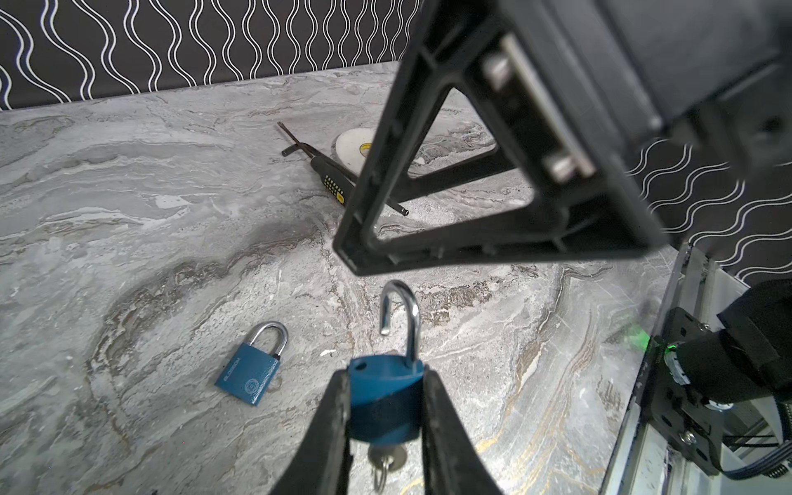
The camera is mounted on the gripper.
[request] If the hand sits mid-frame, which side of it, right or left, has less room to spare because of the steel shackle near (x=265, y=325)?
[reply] left
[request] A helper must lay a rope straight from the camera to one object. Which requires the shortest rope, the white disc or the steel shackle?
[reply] the steel shackle
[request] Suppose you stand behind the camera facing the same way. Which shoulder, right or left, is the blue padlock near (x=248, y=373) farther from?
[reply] right
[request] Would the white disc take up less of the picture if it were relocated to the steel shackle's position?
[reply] no
